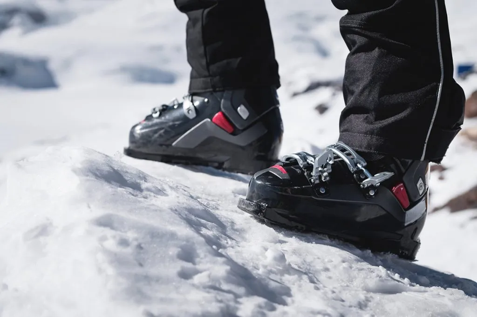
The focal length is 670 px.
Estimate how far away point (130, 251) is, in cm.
80.0
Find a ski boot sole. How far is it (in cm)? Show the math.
Pixel: (347, 236)
Endpoints: (238, 208), (417, 251)
Apparent size = sqrt((417 - 238)^2 + (251 - 208)^2) = 184 px
Actual size: about 29.7 cm
Distance from the camera = focal length * actual size / apparent size = 670 * 29.7 / 184 = 108.1 cm
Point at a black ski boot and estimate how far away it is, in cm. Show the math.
Pixel: (345, 197)
Endpoints: (249, 186), (426, 209)
Apparent size = sqrt((426 - 249)^2 + (209 - 186)^2) = 178 px
Actual size: about 28.7 cm
Distance from the camera = focal length * actual size / apparent size = 670 * 28.7 / 178 = 108.0 cm
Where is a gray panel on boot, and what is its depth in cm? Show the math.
Pixel: (218, 133)
Endpoints: (172, 143), (265, 132)
Apparent size = sqrt((265 - 172)^2 + (143 - 132)^2) = 94 px
Actual size: about 20.3 cm
Distance from the camera = focal length * actual size / apparent size = 670 * 20.3 / 94 = 144.7 cm
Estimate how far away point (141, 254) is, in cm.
80.3
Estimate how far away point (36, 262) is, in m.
0.791
